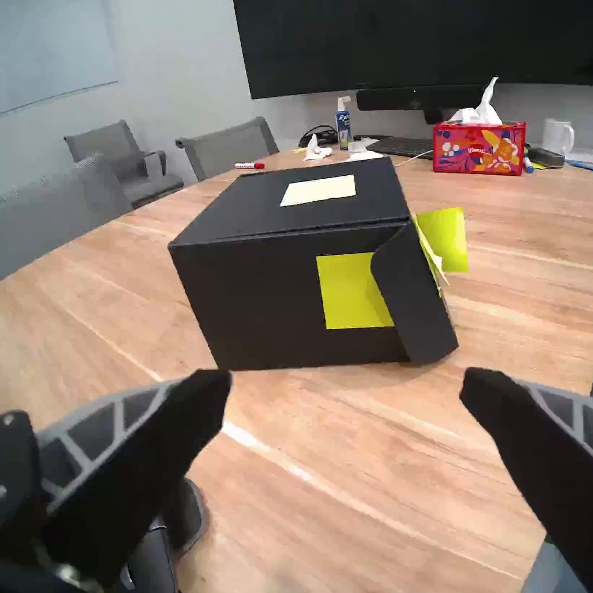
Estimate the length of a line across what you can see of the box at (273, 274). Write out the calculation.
Physical size ≈ 21.8 cm
Endpoints: (183, 285), (426, 258)
Size in pixels = √((426 - 183)² + (285 - 258)²) = 244 px
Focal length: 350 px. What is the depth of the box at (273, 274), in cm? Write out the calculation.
Depth = focal length × physical size / size in pixels = 350 × 21.8 / 244 = 31.3 cm
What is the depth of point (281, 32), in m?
1.29
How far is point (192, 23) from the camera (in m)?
1.65
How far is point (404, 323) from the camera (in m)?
0.30
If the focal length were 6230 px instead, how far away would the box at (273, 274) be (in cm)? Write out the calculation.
Depth = focal length × physical size / size in pixels = 6230 × 21.8 / 244 = 556.6 cm
